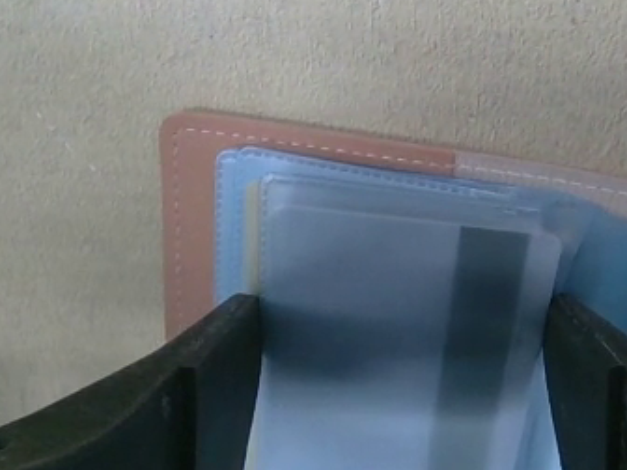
[request] Which is closer to the camera if you compare pixel 213,140 and pixel 555,107?
[reply] Pixel 555,107.
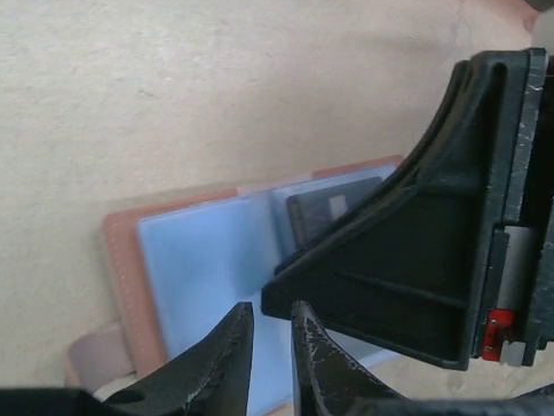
[request] Which is closer to the camera if you compare pixel 475,65 and pixel 71,141?
[reply] Pixel 475,65.
